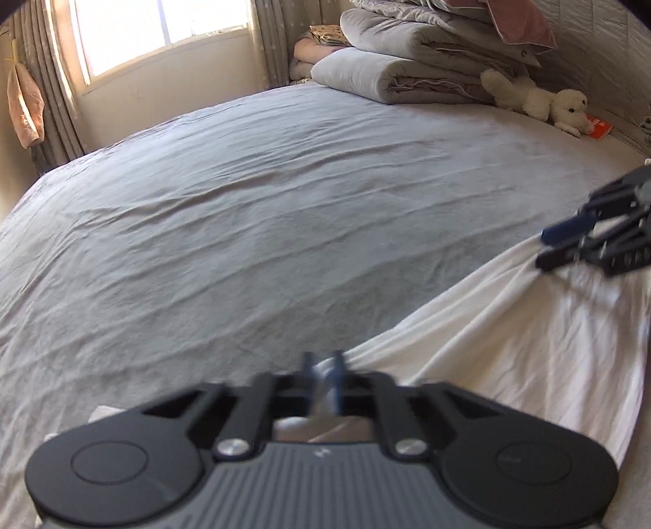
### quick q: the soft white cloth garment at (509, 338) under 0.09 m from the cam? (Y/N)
N

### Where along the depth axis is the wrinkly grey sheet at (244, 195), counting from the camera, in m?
Approx. 0.346 m

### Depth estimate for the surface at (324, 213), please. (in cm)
Approx. 29.3 cm

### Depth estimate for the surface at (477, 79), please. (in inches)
Approx. 24.7 in

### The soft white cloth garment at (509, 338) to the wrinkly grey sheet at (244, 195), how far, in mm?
Approx. 313 mm

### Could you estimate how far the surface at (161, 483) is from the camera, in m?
Approx. 0.045 m

